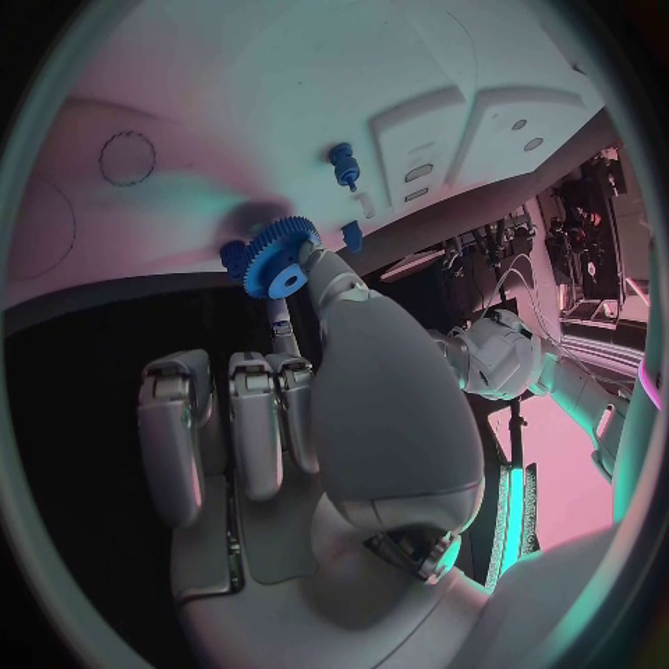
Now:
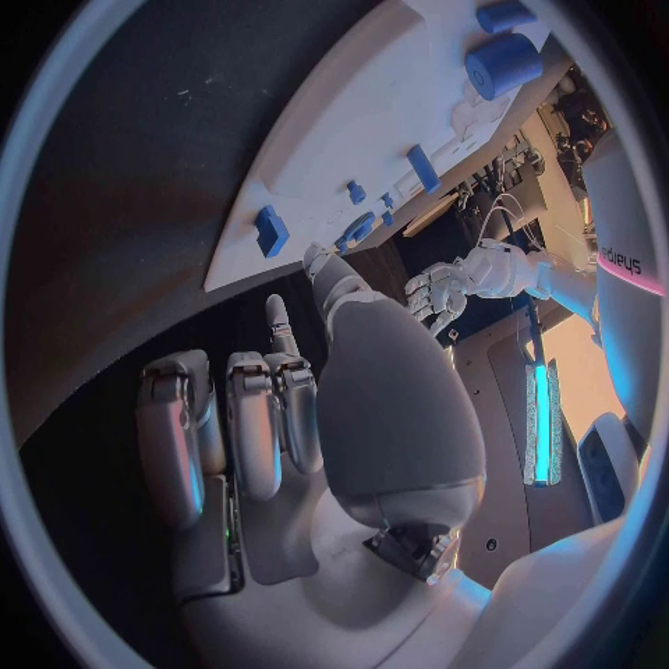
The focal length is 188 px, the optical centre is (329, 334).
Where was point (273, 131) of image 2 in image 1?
out of view
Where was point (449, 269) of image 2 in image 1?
[442, 351]
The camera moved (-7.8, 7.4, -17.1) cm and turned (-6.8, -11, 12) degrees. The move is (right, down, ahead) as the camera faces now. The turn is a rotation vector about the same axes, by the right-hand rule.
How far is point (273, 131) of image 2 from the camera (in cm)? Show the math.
Same point in image 1: out of view, so can't triangulate
Depth by eye ~ 7.1 cm
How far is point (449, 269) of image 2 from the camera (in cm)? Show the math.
Same point in image 1: (442, 351)
Lens distortion: too large to triangulate
Depth by eye ~ 36.6 cm
